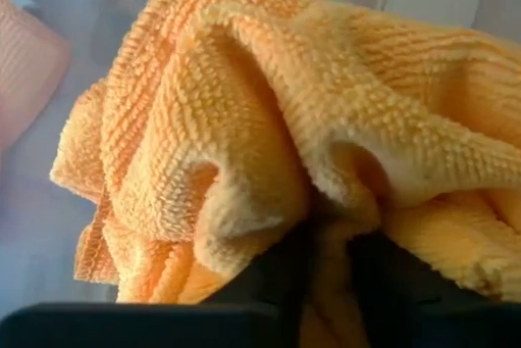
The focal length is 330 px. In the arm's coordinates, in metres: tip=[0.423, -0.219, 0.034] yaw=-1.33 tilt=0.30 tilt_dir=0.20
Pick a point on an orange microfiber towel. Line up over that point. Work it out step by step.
Orange microfiber towel: pixel (284, 108)
Where the gripper would land: (332, 240)
Gap right in the image ≈ -0.014 m
Gap up in the image ≈ 0.039 m
Image right, in the arm's axes = (cos(yaw), sin(yaw)) = (cos(-1.33), sin(-1.33)) = (0.238, -0.971)
Image up, in the arm's axes = (-sin(yaw), cos(yaw)) = (0.971, 0.238)
Move = gap right * image right + gap up * image up = -0.014 * (0.238, -0.971) + 0.039 * (0.971, 0.238) = (0.035, 0.023) m
New position = tip + move = (0.423, -0.219) + (0.035, 0.023) = (0.458, -0.196) m
Length of the move = sqrt(0.035^2 + 0.023^2) = 0.042 m
Already lined up (within 0.02 m)? 0.042 >= 0.02, so no
